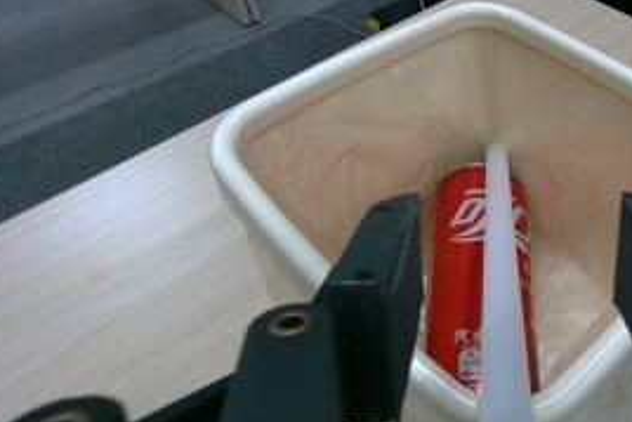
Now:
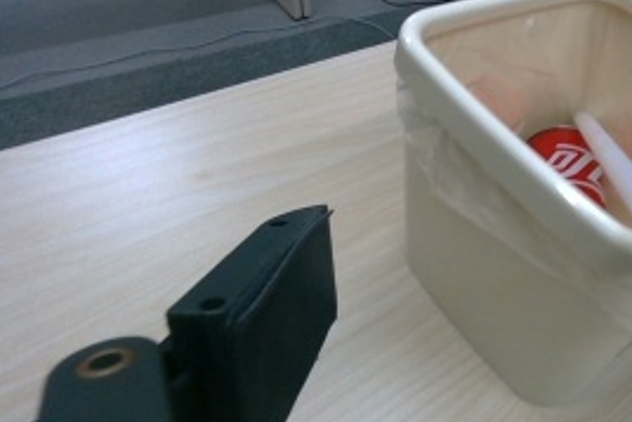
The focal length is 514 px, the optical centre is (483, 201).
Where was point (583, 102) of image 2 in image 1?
[494, 132]
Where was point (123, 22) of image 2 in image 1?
[68, 59]
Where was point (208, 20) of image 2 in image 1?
[156, 42]
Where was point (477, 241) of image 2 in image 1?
hidden
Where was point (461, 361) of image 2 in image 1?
out of view
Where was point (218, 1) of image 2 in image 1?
[162, 20]
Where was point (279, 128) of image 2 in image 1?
[179, 203]
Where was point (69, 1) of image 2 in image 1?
[8, 46]
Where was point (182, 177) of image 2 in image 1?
[73, 285]
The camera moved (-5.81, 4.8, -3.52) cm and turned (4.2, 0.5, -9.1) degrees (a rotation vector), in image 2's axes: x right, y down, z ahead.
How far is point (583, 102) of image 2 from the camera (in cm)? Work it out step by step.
Same point in image 1: (494, 132)
Lens distortion: small
Corrected for the turn = (494, 132) rotated by (-4.2, -0.5, 9.1) degrees = (497, 172)
Parallax in x = 497 - 583 = -86 px
Pixels from centre = 497 - 483 = 14 px
Depth = (focal length · move right - pixels from centre · move ahead) / parallax = (514 · (-5.81) - 14 · (-3.52)) / (-86) = (-2986.34 - (-49.28)) / (-86) = -2937.06 / (-86) = 34.2 cm
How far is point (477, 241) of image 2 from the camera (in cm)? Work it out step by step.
Same point in image 1: hidden, so can't triangulate
Estimated depth ≈ 22.8 cm
